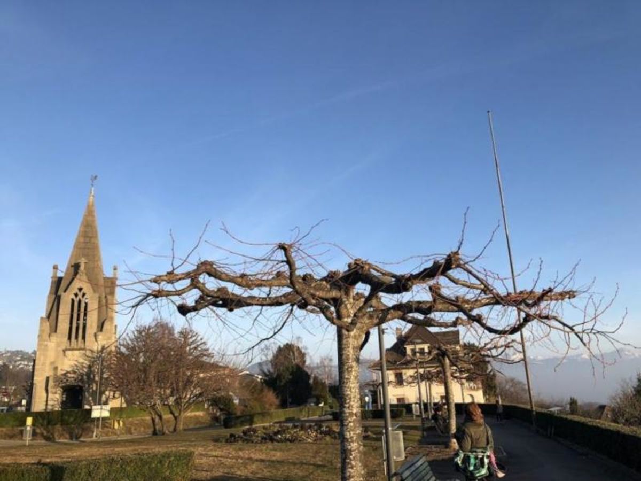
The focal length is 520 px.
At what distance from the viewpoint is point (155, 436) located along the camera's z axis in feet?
116

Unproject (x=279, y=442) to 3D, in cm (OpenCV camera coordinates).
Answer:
(-201, 980, 2508)

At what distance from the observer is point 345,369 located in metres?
8.15

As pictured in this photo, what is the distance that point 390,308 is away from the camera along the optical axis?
845 centimetres

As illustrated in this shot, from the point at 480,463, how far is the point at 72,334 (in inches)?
2103

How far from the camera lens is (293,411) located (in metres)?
55.1

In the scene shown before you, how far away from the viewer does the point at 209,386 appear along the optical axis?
38500mm

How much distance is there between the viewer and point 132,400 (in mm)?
36875

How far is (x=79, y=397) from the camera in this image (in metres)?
52.9

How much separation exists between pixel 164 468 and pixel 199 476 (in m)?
1.52

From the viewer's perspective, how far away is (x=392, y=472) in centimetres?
855

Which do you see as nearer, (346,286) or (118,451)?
(346,286)

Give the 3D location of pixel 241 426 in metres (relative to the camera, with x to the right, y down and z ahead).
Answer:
(-6.77, 15.88, 44.16)

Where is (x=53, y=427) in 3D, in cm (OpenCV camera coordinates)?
(-2168, 1517, 4206)

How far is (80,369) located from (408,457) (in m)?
43.3

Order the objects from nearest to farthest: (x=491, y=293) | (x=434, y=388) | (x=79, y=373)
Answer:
1. (x=491, y=293)
2. (x=79, y=373)
3. (x=434, y=388)

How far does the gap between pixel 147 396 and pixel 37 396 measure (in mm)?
20985

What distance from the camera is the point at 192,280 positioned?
7652 mm

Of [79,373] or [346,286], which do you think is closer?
[346,286]

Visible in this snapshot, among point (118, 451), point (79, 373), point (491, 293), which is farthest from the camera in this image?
point (79, 373)

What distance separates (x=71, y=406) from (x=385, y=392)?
5142 cm

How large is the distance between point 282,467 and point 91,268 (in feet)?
150

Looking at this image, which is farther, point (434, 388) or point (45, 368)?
point (434, 388)
